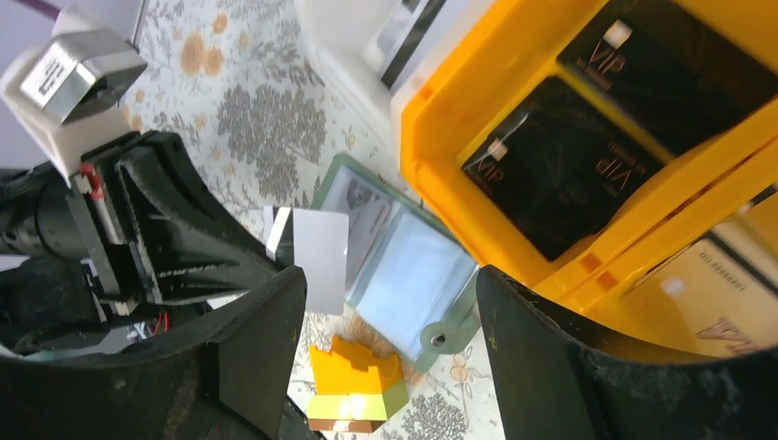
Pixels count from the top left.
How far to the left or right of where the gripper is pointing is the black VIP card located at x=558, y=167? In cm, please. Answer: 10.0 cm right
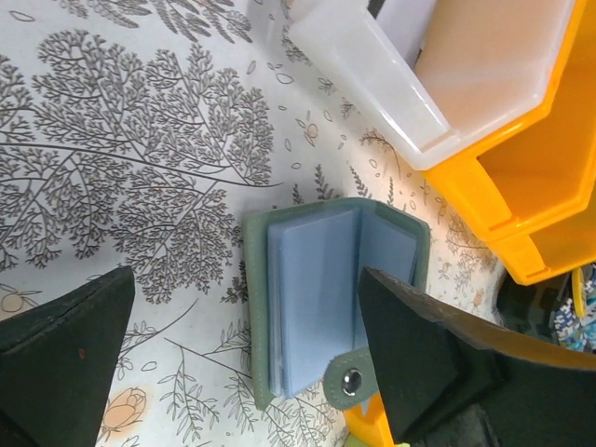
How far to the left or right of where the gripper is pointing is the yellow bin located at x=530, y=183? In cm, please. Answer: 20.7 cm right
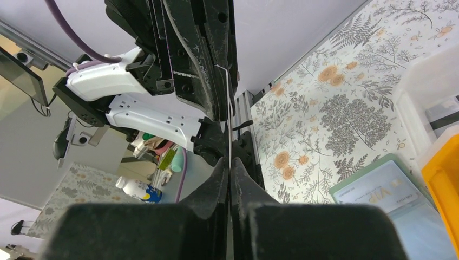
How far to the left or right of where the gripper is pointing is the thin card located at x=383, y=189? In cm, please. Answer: 19.7 cm right
